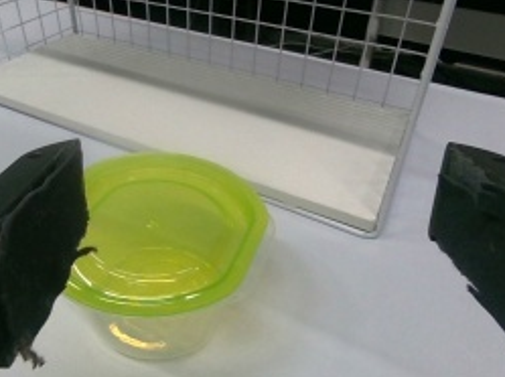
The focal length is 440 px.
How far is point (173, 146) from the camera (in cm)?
34.5
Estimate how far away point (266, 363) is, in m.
0.214
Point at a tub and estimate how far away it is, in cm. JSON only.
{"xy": [165, 254], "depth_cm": 19.3}
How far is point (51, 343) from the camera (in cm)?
22.0
